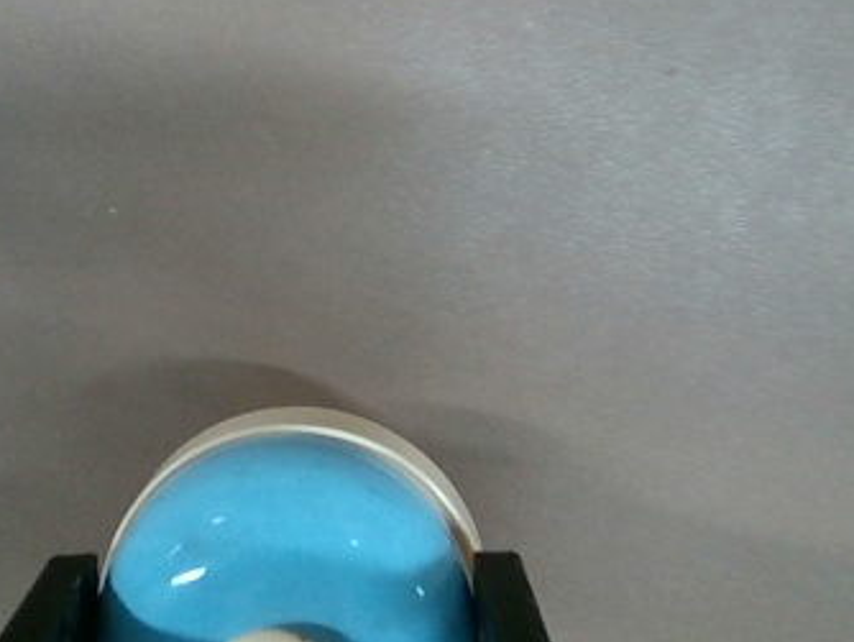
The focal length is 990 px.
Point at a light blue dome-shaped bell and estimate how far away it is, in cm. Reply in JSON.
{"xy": [287, 602], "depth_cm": 13.3}
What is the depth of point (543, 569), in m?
0.201
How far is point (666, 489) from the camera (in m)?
0.198
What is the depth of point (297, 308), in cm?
19.7
